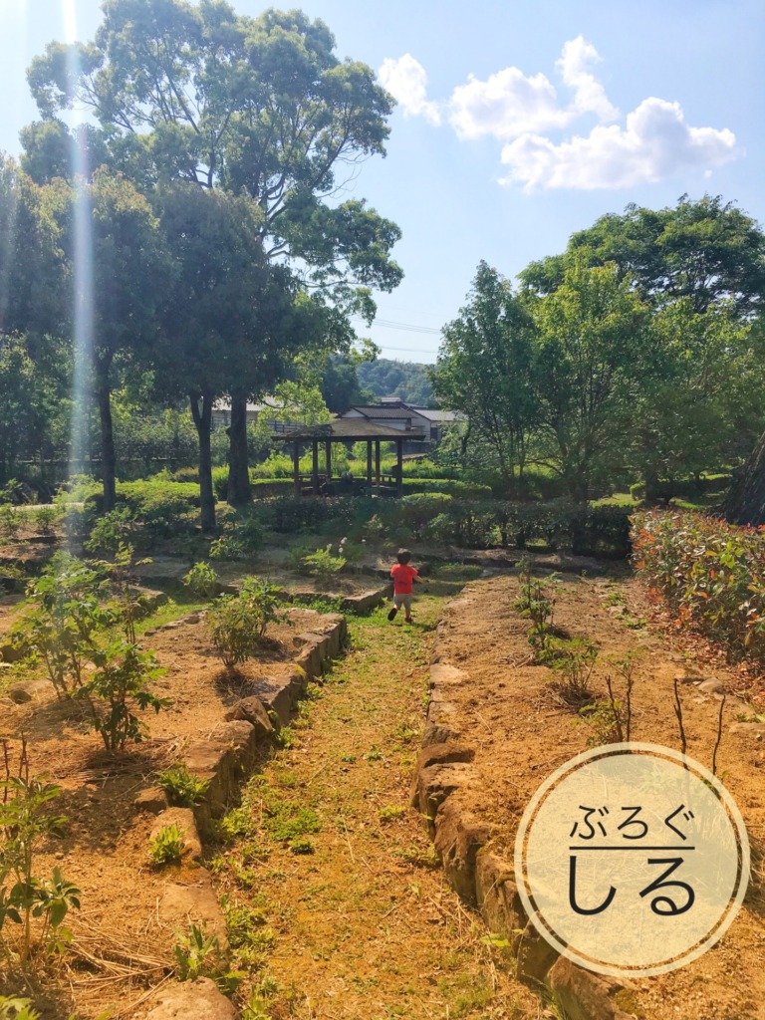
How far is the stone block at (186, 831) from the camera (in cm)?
305.1
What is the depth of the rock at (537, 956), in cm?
233.8
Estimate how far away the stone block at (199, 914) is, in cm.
248.4
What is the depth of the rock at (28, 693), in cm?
474.6
